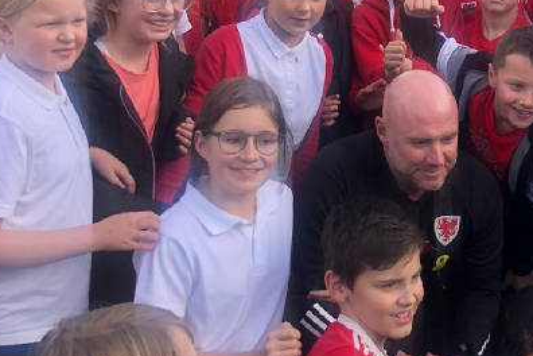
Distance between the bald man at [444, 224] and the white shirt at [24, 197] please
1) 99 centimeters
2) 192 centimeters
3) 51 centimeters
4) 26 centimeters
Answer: 1
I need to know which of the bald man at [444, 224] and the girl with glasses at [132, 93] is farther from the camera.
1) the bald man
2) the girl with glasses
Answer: 1
